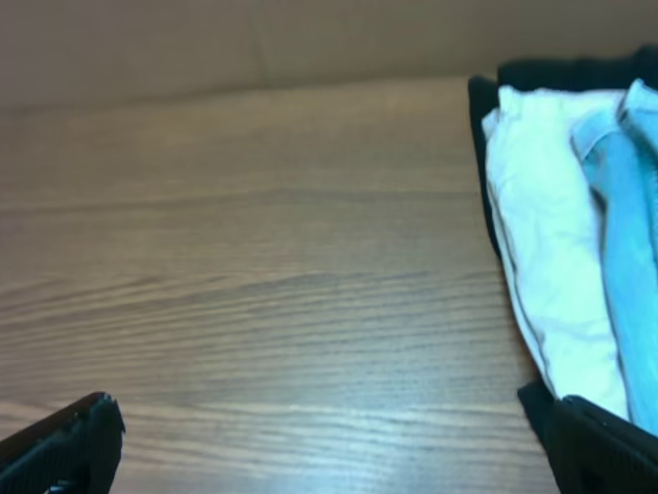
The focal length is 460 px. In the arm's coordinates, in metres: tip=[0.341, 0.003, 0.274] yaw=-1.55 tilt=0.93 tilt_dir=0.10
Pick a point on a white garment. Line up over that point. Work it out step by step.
White garment: at (549, 224)
Going straight down, the gripper lands at: (371, 475)
Gap right in the picture ≈ 0.155 m
Gap up in the picture ≈ 0.187 m
Picture right, in the arm's axes = (cos(yaw), sin(yaw)) = (cos(-1.55), sin(-1.55)) = (0.021, -1.000)
Picture up, in the arm's axes = (-sin(yaw), cos(yaw)) = (1.000, 0.021)
Move = gap right * picture right + gap up * picture up = 0.155 * (0.021, -1.000) + 0.187 * (1.000, 0.021) = (0.190, -0.151) m
New position = tip + move = (0.341, 0.003) + (0.190, -0.151) = (0.531, -0.148) m
Length of the move = sqrt(0.190^2 + (-0.151)^2) = 0.243 m
Lined up before moving (within 0.02 m)? 0.243 >= 0.02, so no
